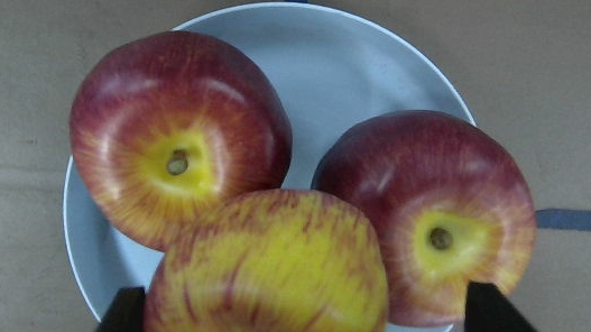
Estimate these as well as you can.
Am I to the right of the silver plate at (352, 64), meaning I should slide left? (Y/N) N.
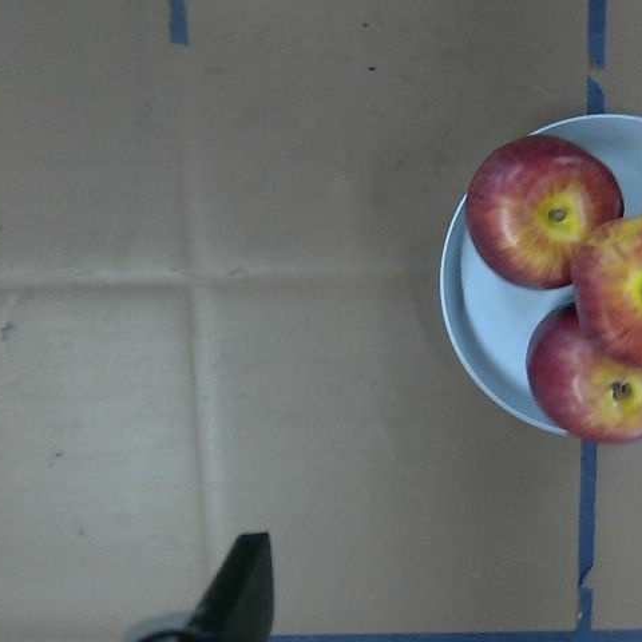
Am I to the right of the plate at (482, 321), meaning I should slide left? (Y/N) N.
